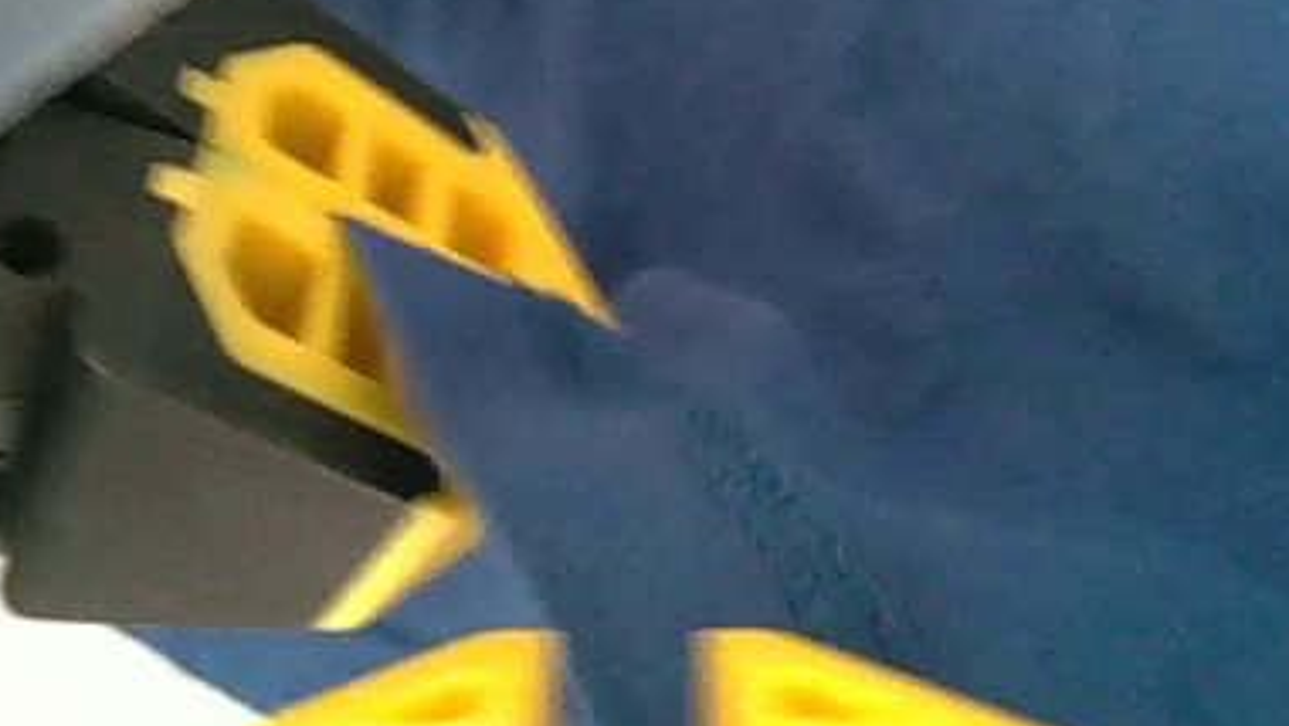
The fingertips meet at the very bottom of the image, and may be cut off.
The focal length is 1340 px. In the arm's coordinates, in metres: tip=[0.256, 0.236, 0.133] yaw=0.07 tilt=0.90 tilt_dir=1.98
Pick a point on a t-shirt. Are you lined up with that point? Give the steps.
T-shirt: pixel (1165, 59)
Spot straight below the gripper: (947, 706)
Gap right in the image ≈ 0.045 m
Gap up in the image ≈ 0.093 m
Image right, in the arm's axes = (cos(yaw), sin(yaw)) = (cos(0.07), sin(0.07)) = (0.998, 0.070)
Image up, in the arm's axes = (-sin(yaw), cos(yaw)) = (-0.070, 0.998)
Move = gap right × image right + gap up × image up = 0.045 × (0.998, 0.070) + 0.093 × (-0.070, 0.998) = (0.038, 0.096) m
Goal = tip + move = (0.256, 0.236) + (0.038, 0.096) = (0.294, 0.332) m
Length of the move = √(0.038² + 0.096²) = 0.103 m
Lined up (within 0.02 m)? 0.103 ≥ 0.02, so no
